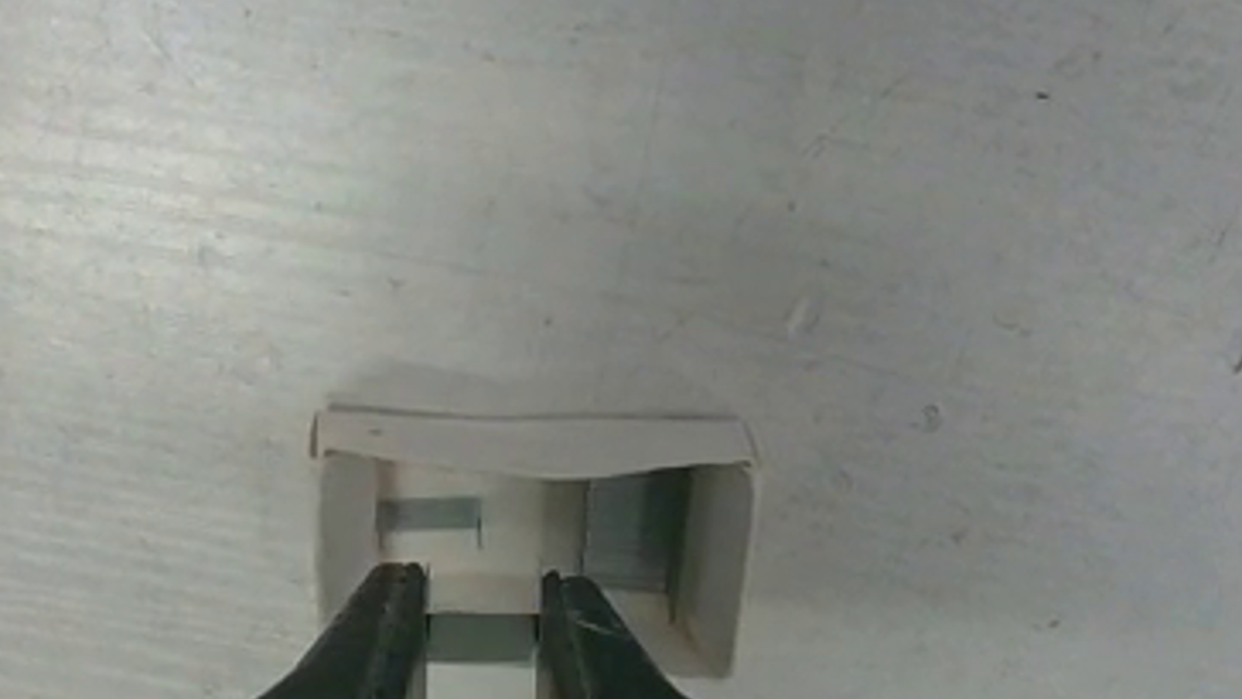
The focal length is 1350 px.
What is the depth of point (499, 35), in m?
0.15
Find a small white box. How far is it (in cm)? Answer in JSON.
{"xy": [472, 479], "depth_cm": 16.7}
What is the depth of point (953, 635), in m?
0.18
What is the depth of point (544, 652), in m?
0.12
